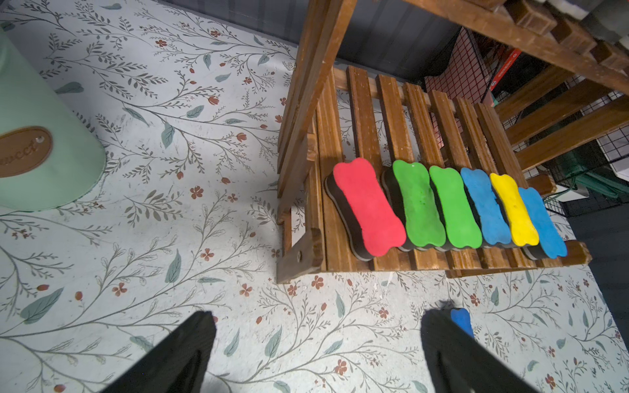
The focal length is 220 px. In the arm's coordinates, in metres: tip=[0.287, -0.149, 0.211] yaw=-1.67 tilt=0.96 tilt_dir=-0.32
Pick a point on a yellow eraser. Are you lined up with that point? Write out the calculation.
Yellow eraser: pixel (525, 235)
Spot straight below the gripper: (264, 315)
Gap right in the picture ≈ 0.210 m
Gap up in the picture ≈ 0.061 m
Picture right, in the arm's axes = (cos(yaw), sin(yaw)) = (cos(-1.67), sin(-1.67)) = (-0.099, -0.995)
Picture up, in the arm's axes = (-sin(yaw), cos(yaw)) = (0.995, -0.099)
Move = gap right × picture right + gap up × picture up = 0.210 × (-0.099, -0.995) + 0.061 × (0.995, -0.099) = (0.040, -0.215) m
Goal = tip + move = (0.287, -0.149) + (0.040, -0.215) = (0.327, -0.364) m
Distance to move = √(0.040² + (-0.215)²) = 0.219 m
Lined up (within 0.02 m)? 0.219 ≥ 0.02, so no
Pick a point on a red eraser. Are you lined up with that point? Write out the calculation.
Red eraser: pixel (383, 230)
Spot straight below the gripper: (264, 315)
Gap right in the picture ≈ 0.058 m
Gap up in the picture ≈ 0.051 m
Picture right, in the arm's axes = (cos(yaw), sin(yaw)) = (cos(-1.67), sin(-1.67)) = (-0.099, -0.995)
Picture up, in the arm's axes = (-sin(yaw), cos(yaw)) = (0.995, -0.099)
Move = gap right × picture right + gap up × picture up = 0.058 × (-0.099, -0.995) + 0.051 × (0.995, -0.099) = (0.045, -0.063) m
Goal = tip + move = (0.287, -0.149) + (0.045, -0.063) = (0.332, -0.212) m
Distance to move = √(0.045² + (-0.063)²) = 0.077 m
Lined up (within 0.02 m)? 0.077 ≥ 0.02, so no
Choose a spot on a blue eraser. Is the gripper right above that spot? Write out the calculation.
Blue eraser: pixel (459, 314)
Spot straight below the gripper: (264, 315)
Gap right in the picture ≈ 0.279 m
Gap up in the picture ≈ 0.000 m
Picture right, in the arm's axes = (cos(yaw), sin(yaw)) = (cos(-1.67), sin(-1.67)) = (-0.099, -0.995)
Picture up, in the arm's axes = (-sin(yaw), cos(yaw)) = (0.995, -0.099)
Move = gap right × picture right + gap up × picture up = 0.279 × (-0.099, -0.995) + 0.000 × (0.995, -0.099) = (-0.028, -0.278) m
Goal = tip + move = (0.287, -0.149) + (-0.028, -0.278) = (0.259, -0.427) m
Distance to move = √((-0.028)² + (-0.278)²) = 0.279 m
Lined up (within 0.02 m)? 0.279 ≥ 0.02, so no
